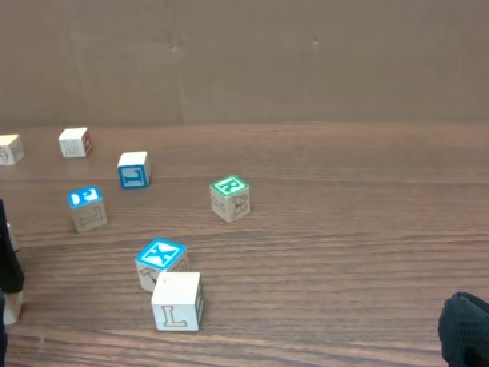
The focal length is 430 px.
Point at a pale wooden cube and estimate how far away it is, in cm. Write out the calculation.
Position in the image: (177, 295)
Endpoints: (177, 272), (177, 330)
Size in pixels = 330 − 272 = 58 px
Physical size ≈ 3.9 cm
Depth = focal length × physical size ÷ size in pixels = 430 × 3.9 ÷ 58 = 28.9 cm
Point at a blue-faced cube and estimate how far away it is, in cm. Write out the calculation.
Position in the image: (163, 256)
Endpoints: (137, 274), (184, 247)
Size in pixels = √((184 − 137)² + (274 − 247)²) = 54 px
Physical size ≈ 4.2 cm
Depth = focal length × physical size ÷ size in pixels = 430 × 4.2 ÷ 54 = 33.4 cm
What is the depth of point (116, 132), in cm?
63.3
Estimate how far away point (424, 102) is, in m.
0.589
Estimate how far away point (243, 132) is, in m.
0.601
